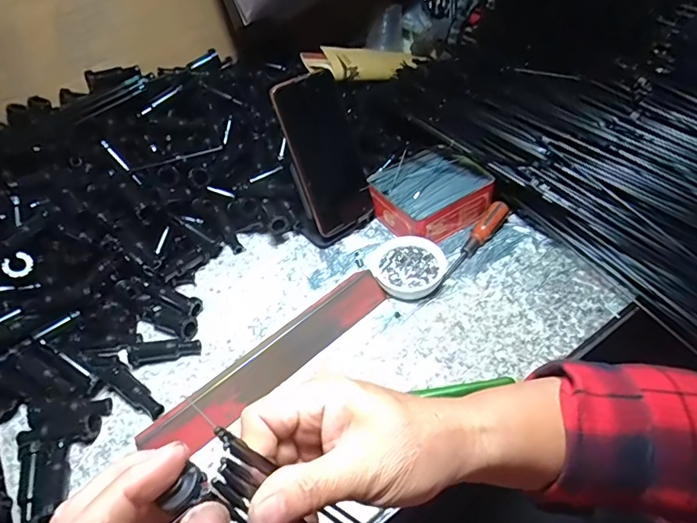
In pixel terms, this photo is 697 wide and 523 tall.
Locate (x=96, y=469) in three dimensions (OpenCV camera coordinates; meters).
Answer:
(-0.212, 0.174, 0.403)

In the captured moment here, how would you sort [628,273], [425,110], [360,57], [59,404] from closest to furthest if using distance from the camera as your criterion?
1. [59,404]
2. [628,273]
3. [425,110]
4. [360,57]

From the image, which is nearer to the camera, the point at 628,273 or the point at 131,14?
the point at 628,273

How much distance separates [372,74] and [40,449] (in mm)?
591

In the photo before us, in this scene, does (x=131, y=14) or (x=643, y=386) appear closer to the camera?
(x=643, y=386)

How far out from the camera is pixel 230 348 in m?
0.477

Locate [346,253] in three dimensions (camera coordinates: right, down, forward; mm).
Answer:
(-3, -10, 553)

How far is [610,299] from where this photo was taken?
47.8 cm

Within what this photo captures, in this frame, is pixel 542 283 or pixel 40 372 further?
pixel 542 283

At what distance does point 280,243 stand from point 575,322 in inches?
13.08

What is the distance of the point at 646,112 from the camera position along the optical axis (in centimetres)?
50.8

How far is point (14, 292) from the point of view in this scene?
48.0 cm

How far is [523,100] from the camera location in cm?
55.4

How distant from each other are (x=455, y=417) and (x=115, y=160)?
0.485 metres

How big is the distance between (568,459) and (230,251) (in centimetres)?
42.1

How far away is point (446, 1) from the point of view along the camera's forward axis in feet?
2.453

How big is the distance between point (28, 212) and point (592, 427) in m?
0.548

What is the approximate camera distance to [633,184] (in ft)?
1.581

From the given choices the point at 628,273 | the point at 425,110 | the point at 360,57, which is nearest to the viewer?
the point at 628,273

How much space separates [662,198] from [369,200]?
0.299 meters

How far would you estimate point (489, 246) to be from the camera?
1.771ft

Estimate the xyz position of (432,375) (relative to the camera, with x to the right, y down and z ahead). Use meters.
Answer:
(0.077, 0.104, 0.439)

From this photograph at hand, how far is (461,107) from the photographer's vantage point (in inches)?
22.71
